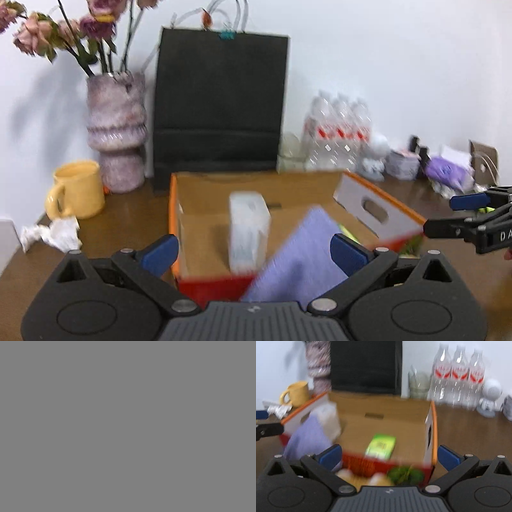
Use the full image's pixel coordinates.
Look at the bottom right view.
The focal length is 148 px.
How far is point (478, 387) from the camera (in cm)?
45.7
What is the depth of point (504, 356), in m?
0.417
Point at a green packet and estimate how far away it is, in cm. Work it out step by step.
Location: (381, 445)
Edge pixels: (369, 443), (393, 449)
Span in the image = √((393 − 369)² + (449 − 443)²) = 25 px
True span ≈ 5.2 cm
Distance = focal length × true span ÷ span in the image = 148 × 5.2 ÷ 25 = 30.8 cm
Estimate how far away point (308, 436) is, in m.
0.217
